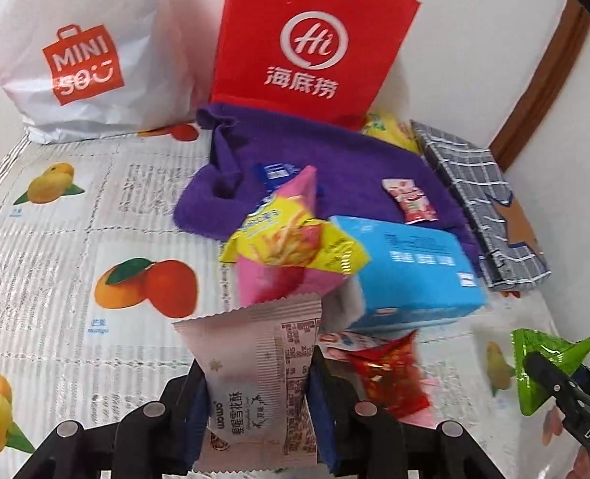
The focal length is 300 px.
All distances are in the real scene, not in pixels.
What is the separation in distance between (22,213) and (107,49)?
194mm

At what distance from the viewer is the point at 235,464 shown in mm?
89

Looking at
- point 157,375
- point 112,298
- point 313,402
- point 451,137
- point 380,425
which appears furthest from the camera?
point 451,137

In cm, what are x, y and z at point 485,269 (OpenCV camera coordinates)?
(27.7, 3.2, 36.0)

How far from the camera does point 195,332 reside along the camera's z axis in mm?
87

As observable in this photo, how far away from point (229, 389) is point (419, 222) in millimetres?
344

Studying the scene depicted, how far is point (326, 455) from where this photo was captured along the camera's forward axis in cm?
6.1

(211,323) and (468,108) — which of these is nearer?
(211,323)

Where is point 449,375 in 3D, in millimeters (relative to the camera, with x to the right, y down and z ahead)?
(155, 124, 237)

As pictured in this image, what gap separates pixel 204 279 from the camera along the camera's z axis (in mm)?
223

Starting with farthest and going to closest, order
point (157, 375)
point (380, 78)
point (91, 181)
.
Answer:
point (380, 78)
point (91, 181)
point (157, 375)

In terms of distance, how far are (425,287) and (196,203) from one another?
19.6cm

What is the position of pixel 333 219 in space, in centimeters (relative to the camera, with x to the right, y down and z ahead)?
(3.1, -1.6, 23.4)

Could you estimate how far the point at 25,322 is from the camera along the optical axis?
144mm

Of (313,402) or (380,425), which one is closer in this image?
(380,425)

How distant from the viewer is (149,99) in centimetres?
29.3

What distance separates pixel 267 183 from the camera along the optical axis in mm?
302

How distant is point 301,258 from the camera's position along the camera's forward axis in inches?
7.78

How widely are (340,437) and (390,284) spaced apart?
0.154 metres

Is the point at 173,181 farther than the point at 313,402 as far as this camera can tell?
Yes

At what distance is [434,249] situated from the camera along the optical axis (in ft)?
0.808

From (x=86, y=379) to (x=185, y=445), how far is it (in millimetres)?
144

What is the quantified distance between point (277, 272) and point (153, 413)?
138 mm
